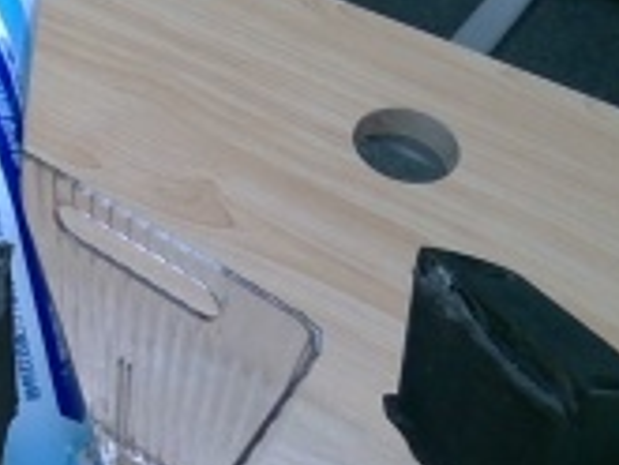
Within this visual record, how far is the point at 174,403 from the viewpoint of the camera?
243 millimetres

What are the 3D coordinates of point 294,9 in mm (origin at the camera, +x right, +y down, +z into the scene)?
(-10, -121, 457)

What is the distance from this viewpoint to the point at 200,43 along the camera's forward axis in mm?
427

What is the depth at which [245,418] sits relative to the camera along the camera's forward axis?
22.5 centimetres

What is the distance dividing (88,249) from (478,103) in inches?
10.45

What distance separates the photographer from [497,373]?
0.087 metres

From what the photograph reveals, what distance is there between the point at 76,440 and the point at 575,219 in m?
0.269

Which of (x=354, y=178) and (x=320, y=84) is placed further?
(x=320, y=84)

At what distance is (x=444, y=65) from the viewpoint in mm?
445

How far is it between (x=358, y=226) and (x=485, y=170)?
0.073 m

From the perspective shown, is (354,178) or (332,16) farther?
(332,16)

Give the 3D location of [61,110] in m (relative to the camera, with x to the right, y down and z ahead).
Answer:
(-0.118, -0.059, 0.379)

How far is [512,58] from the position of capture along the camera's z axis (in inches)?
59.98

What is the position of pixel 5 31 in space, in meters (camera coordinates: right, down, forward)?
(-0.070, -0.047, 0.182)

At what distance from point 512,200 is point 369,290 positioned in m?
0.089

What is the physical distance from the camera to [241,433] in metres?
0.232

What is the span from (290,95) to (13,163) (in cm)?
25.1

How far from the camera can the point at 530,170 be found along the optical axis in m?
0.406

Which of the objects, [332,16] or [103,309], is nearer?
[103,309]

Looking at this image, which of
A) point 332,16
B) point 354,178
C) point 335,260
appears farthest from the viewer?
point 332,16

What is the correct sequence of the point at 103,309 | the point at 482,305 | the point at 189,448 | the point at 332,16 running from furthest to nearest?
the point at 332,16
the point at 189,448
the point at 103,309
the point at 482,305

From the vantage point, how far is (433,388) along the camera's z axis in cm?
10.1
